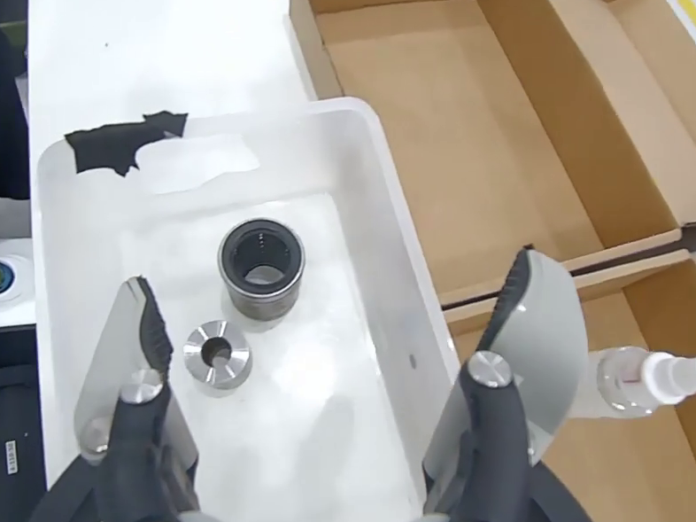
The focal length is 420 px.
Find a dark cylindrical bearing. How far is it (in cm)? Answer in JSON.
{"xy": [259, 254], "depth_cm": 28.8}
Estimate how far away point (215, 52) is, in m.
0.384
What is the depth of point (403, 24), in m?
0.411
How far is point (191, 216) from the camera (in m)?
0.324
